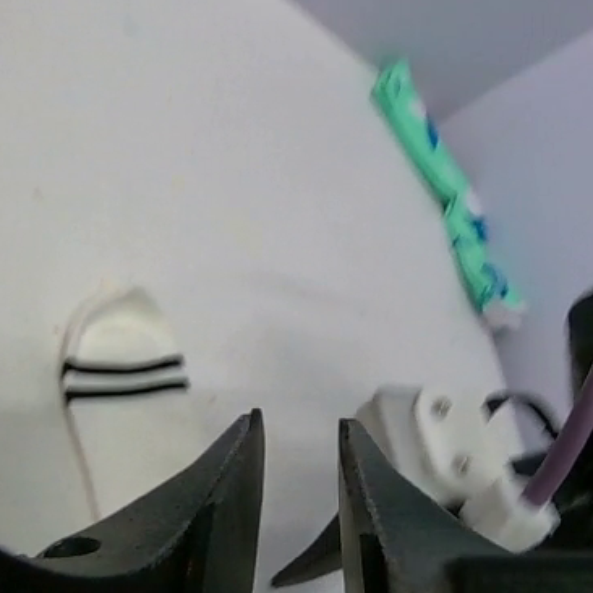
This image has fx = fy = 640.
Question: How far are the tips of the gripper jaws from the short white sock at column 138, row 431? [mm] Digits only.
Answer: 207

